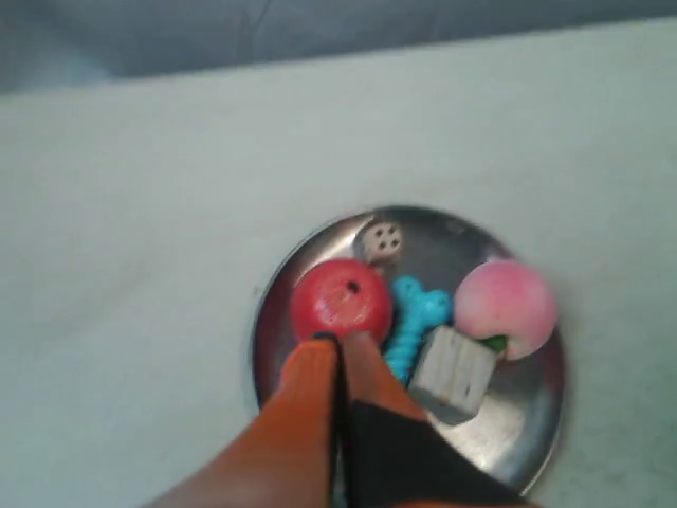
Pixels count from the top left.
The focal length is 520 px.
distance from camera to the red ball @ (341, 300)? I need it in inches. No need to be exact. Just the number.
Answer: 15
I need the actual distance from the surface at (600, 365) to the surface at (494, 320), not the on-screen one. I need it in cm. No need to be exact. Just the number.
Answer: 13
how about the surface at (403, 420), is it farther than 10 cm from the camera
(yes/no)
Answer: No
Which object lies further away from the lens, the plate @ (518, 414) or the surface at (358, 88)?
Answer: surface at (358, 88)
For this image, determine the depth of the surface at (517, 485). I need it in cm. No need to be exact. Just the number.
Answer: 40
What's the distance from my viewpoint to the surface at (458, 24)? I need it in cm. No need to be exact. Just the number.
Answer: 79
